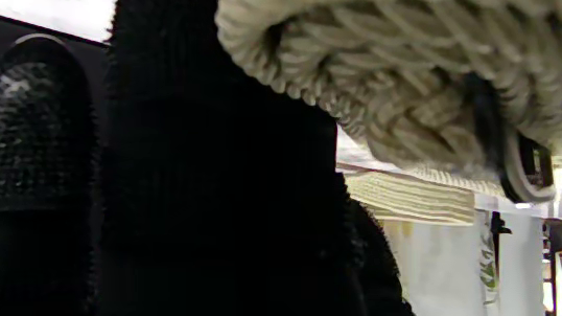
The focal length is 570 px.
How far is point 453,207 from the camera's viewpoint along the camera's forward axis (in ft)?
1.789

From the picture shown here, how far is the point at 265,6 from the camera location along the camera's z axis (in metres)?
0.058

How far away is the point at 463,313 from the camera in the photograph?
4.417 feet

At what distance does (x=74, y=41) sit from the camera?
167 millimetres

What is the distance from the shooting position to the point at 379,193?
1.557 feet

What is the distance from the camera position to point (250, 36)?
0.062 m
